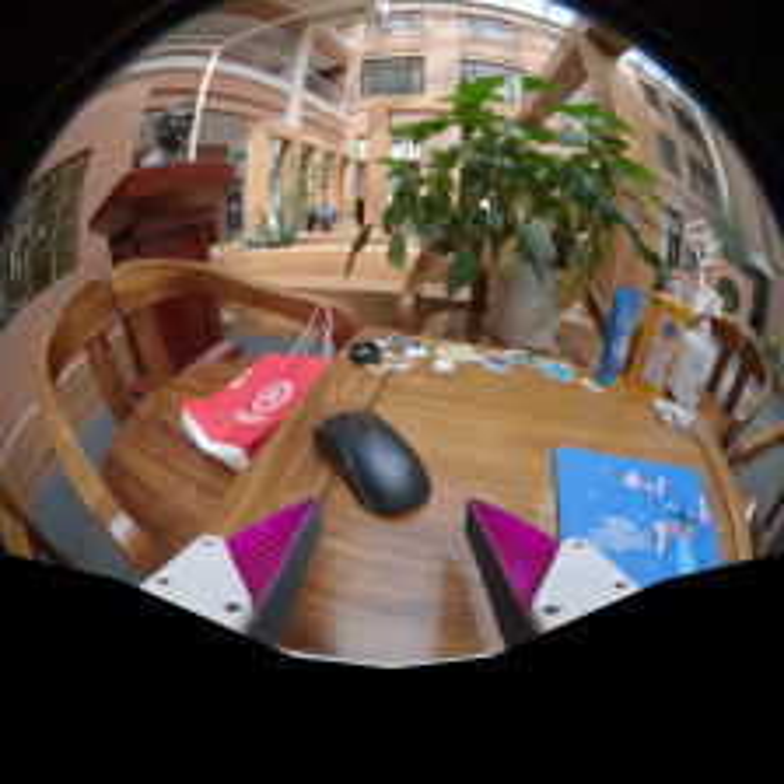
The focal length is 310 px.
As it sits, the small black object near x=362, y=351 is 2 cm tall.
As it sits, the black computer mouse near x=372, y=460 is 3 cm tall.
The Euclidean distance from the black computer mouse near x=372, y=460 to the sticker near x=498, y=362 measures 29 cm.
